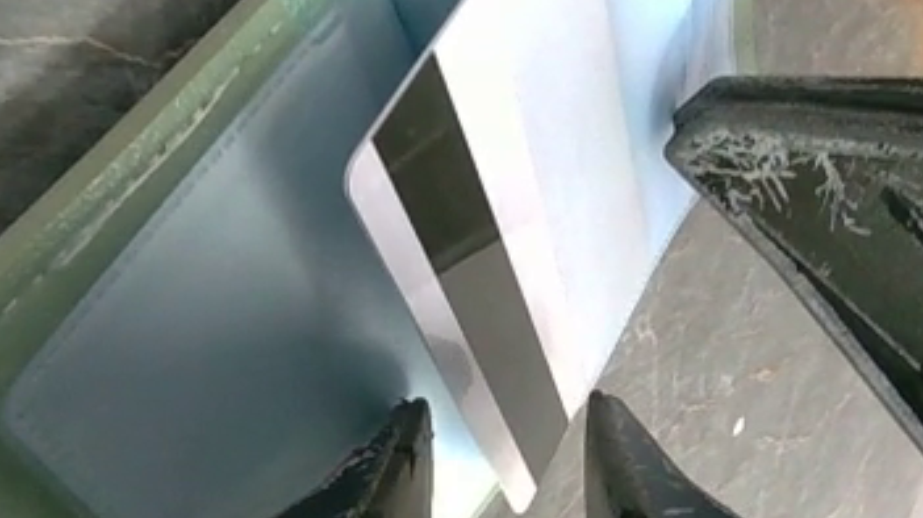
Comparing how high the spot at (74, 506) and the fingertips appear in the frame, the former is lower.
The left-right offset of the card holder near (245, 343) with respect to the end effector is 2.8 cm to the left.
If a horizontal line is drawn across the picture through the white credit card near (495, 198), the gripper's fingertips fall below it.
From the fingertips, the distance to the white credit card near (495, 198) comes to 3.7 cm.
